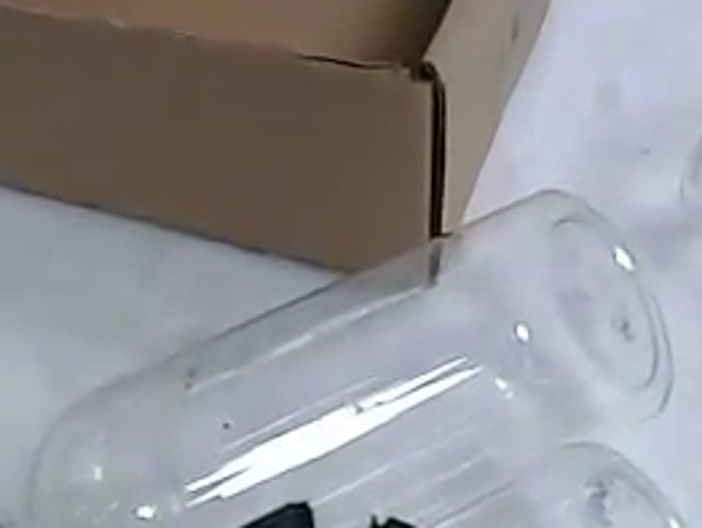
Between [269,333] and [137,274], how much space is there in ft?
0.105

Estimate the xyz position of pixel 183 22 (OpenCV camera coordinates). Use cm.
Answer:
(-4.0, -5.7, 29.7)

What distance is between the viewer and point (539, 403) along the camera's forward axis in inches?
8.48

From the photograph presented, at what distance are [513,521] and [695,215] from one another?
81mm

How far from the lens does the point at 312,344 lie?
224 millimetres

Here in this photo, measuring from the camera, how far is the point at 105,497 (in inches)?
8.02

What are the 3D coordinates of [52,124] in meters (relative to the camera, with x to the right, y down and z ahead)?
(-0.057, -0.026, 0.238)

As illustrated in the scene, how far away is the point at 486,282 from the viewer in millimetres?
231

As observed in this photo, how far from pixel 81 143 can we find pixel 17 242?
0.024 meters

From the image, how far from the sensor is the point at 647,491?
0.673ft

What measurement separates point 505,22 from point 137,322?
91 mm

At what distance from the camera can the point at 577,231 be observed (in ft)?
0.787

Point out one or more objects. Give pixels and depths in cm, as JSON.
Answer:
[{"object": "loose bottles", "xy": [368, 387], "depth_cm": 21.8}]

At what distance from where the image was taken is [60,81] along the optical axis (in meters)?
0.228

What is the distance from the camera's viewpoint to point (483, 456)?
20.9 centimetres
